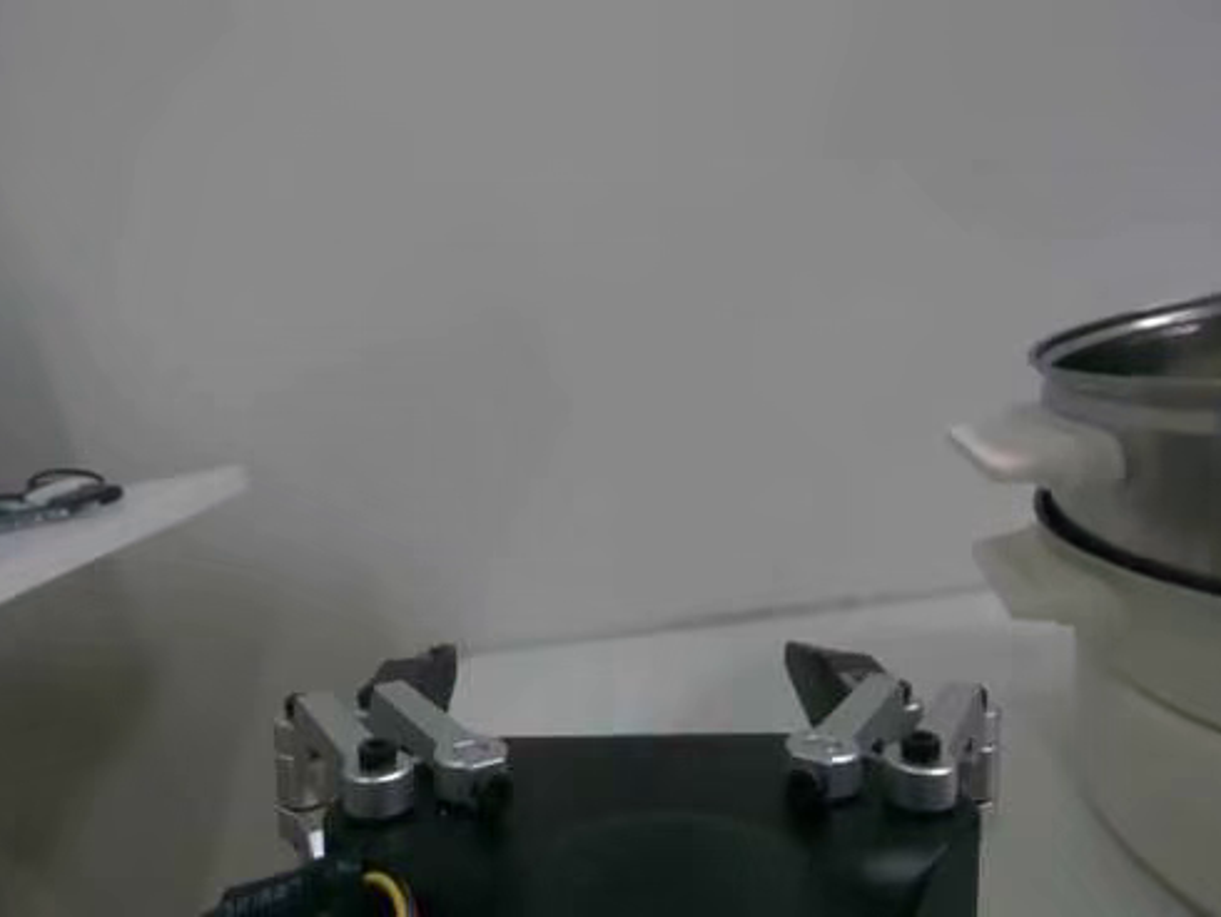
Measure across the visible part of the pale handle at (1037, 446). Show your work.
Real span ≈ 6.1 cm
Edge pixels: (955, 446), (1117, 446)
Span in the image = 1117 - 955 = 162 px
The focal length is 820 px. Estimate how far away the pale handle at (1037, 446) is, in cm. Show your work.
Distance = focal length · real span / span in the image = 820 · 6.1 / 162 = 30.9 cm
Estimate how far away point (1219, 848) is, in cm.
30.1
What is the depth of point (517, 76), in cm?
61.7
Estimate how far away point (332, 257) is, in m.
0.666
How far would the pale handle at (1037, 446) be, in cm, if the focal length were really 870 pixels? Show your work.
Distance = focal length · real span / span in the image = 870 · 6.1 / 162 = 32.8 cm
